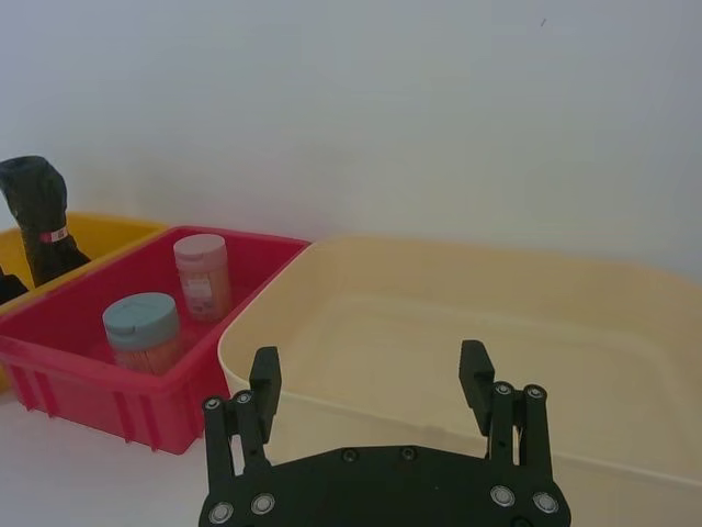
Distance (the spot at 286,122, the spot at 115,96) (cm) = 21.1
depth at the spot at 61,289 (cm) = 37.3
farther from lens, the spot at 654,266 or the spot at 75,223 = spot at 75,223
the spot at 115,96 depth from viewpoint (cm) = 48.9
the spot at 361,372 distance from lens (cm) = 38.6
